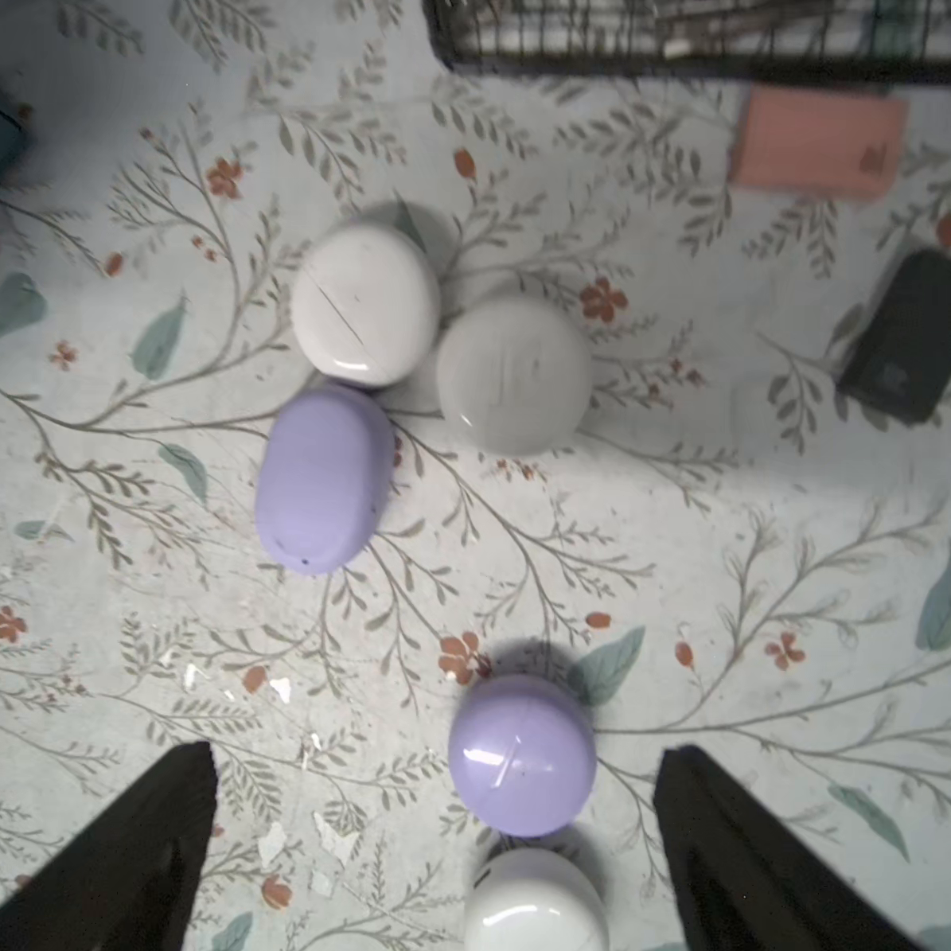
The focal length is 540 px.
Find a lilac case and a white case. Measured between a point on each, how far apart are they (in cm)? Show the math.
Lilac case: at (523, 756), depth ≈ 17.2 cm
White case: at (535, 905), depth ≈ 17.8 cm
Gap across the image ≈ 4.9 cm
Depth gap = 17.8 − 17.2 = 0.6 cm
Total distance = √(gap across the image² + depth gap²) = √(4.9² + 0.6²) = 4.9 cm
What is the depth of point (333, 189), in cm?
18.7
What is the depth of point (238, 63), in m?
0.187
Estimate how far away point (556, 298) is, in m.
0.182
